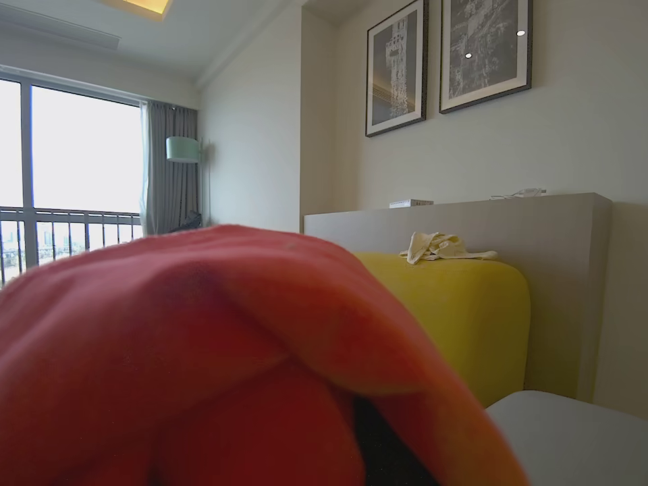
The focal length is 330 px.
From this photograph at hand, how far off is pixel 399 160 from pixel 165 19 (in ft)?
6.94

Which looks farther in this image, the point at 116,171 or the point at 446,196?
the point at 116,171

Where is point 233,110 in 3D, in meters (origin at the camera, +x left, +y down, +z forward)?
(0.746, -1.102, 2.803)

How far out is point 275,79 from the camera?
227.7cm

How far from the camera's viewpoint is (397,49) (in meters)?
1.76

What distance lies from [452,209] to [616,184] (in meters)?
0.52

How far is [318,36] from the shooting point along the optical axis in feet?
6.94

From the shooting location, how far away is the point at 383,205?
185.9 centimetres

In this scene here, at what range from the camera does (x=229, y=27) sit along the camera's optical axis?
2546 mm

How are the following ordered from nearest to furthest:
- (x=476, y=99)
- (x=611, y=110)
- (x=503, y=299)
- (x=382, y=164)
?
(x=503, y=299)
(x=611, y=110)
(x=476, y=99)
(x=382, y=164)

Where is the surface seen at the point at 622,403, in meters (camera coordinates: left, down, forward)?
(-0.943, 0.507, 0.993)

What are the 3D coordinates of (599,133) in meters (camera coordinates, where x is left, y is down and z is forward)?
(-0.933, -0.369, 1.075)

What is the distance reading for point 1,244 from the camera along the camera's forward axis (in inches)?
108.13

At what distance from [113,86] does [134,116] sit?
0.37 metres

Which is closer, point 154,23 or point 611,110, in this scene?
point 611,110

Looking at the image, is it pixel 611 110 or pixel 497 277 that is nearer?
pixel 497 277

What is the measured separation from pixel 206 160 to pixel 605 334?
10.622 feet

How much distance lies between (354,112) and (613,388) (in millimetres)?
1796

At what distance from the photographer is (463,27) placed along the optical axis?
1458 millimetres

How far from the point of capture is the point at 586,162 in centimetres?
110.6

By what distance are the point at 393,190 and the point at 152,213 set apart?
248.6 cm

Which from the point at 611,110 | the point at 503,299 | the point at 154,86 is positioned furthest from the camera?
the point at 154,86

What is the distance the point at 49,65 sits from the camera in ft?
8.95
